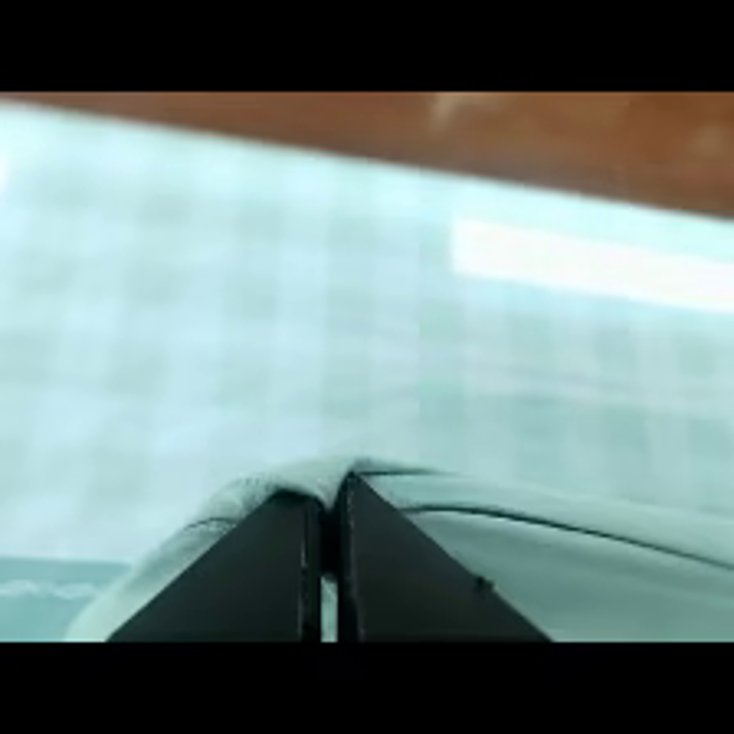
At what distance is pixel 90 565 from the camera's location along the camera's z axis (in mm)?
492

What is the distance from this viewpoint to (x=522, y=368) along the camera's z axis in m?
0.630

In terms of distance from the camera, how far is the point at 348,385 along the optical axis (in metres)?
0.589

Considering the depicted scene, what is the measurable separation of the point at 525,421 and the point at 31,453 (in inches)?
14.15

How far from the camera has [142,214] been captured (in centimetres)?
60.7

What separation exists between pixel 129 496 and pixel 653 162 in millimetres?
553

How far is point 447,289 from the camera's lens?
644 mm

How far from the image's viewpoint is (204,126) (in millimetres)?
654

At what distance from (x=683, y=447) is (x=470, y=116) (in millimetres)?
334

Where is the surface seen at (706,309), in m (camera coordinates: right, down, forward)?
(0.323, -0.062, 0.697)

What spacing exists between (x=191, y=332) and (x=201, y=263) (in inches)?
2.31

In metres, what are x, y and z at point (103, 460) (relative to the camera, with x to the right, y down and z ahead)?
(-0.158, 0.054, 0.522)

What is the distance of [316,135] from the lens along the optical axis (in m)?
0.662

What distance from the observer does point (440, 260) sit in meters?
0.653

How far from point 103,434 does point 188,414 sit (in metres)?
0.059

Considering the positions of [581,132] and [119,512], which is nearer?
[119,512]

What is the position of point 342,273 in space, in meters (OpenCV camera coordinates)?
(0.000, -0.085, 0.629)

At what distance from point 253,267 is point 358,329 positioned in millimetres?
94

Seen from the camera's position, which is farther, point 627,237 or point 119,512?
point 627,237

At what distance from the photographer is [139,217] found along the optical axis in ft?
1.985
